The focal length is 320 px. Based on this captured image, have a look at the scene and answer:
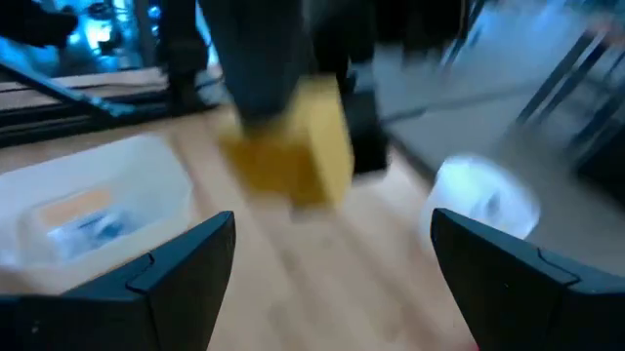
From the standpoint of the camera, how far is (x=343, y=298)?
1.416 feet

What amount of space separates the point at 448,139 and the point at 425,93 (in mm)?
586

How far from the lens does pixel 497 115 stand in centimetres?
254.4

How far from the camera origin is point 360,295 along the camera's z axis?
1.441 ft

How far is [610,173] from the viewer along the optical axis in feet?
6.679

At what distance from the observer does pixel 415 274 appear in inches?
18.96

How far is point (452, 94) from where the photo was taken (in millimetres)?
2646

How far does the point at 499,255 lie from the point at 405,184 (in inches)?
22.16

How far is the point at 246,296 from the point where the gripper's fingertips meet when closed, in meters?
0.340

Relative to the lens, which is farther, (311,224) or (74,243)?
(311,224)

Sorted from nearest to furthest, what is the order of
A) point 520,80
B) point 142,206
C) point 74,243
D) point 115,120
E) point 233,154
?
point 233,154 < point 74,243 < point 142,206 < point 115,120 < point 520,80

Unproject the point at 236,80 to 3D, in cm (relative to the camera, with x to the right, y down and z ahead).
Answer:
(-2.0, -2.5, 8.5)

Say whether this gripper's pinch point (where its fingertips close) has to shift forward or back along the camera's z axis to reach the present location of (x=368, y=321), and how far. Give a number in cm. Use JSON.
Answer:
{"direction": "forward", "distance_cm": 30.8}

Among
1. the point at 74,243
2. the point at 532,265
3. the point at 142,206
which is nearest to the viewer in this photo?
the point at 532,265

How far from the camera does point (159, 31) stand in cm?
50.9

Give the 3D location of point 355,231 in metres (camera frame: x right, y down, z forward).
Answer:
(0.071, 0.092, 0.516)

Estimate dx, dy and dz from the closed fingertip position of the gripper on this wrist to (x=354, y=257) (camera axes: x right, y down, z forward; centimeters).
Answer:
(5.3, 10.7, 37.2)

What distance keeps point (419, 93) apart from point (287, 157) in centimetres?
270.7

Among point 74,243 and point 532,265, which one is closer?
point 532,265

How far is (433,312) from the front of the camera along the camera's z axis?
44.3 centimetres

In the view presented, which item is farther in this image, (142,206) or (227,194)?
(227,194)

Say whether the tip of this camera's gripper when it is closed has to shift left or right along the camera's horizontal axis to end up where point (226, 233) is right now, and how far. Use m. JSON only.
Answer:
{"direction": "left", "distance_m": 0.036}

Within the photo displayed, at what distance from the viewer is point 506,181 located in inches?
19.74

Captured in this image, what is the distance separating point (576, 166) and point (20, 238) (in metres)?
2.853

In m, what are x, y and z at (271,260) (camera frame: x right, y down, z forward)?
(-0.056, 0.121, 0.449)

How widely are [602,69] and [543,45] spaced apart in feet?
5.151

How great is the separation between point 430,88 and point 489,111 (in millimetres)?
506
